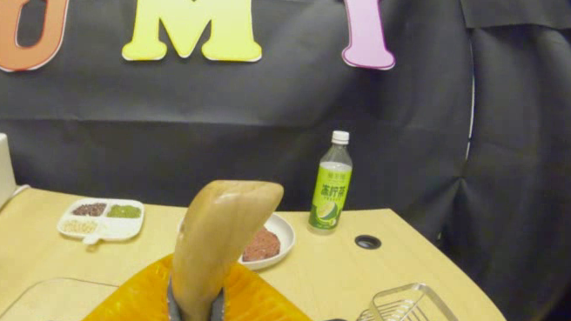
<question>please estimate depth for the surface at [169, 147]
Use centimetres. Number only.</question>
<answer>62.0</answer>
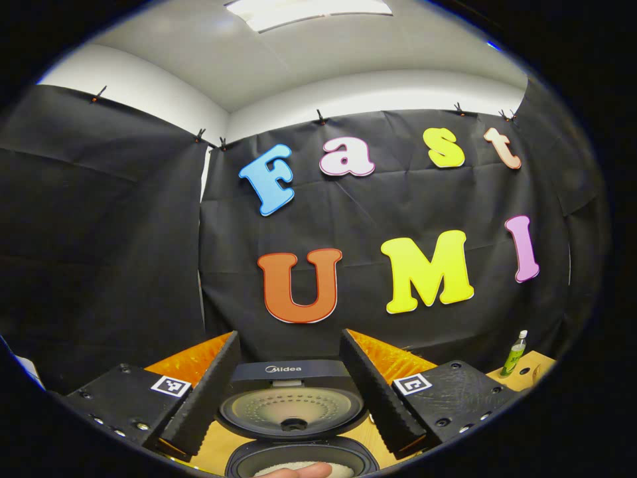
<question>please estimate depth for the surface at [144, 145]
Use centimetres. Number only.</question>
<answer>56.6</answer>
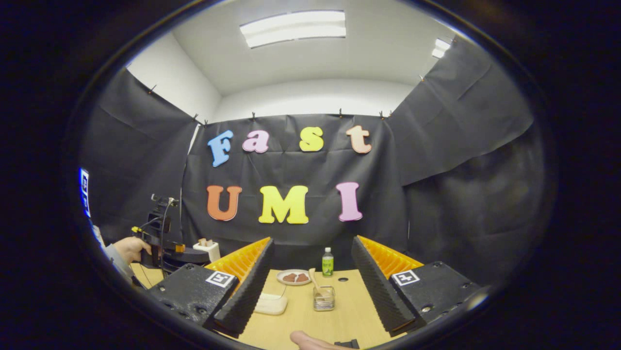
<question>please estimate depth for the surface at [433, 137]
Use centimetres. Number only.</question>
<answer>70.0</answer>
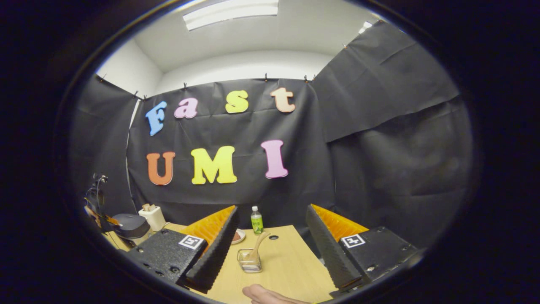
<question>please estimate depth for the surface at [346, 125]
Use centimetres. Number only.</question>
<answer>76.8</answer>
